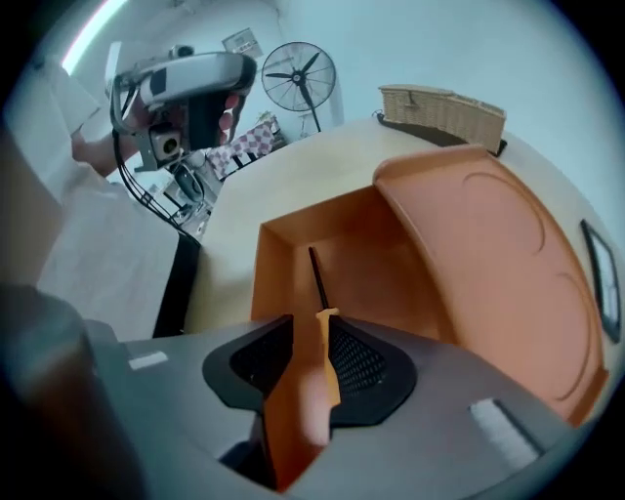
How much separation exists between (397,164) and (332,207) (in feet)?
0.238

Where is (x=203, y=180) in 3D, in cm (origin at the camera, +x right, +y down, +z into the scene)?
(-121.1, -71.2, 132.4)

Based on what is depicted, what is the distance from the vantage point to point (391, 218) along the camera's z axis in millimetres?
156

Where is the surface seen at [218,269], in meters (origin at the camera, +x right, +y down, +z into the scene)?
(-0.160, 0.040, 0.221)

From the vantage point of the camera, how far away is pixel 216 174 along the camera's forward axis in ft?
4.714

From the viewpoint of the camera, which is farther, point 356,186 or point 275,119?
point 275,119

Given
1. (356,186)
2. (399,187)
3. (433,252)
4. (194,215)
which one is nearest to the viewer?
(433,252)

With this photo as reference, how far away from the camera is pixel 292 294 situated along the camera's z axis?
0.512ft

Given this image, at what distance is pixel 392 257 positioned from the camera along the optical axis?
0.468ft

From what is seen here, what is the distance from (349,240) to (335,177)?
15.2 centimetres

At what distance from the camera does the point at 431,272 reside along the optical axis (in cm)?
7.3

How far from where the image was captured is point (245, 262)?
0.211 metres

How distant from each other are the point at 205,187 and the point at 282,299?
1834 mm

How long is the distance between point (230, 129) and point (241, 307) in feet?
0.659

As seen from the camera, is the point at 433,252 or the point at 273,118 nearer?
the point at 433,252

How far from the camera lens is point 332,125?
5.972 feet

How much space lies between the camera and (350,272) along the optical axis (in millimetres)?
149

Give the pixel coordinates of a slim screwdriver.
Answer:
(326, 328)
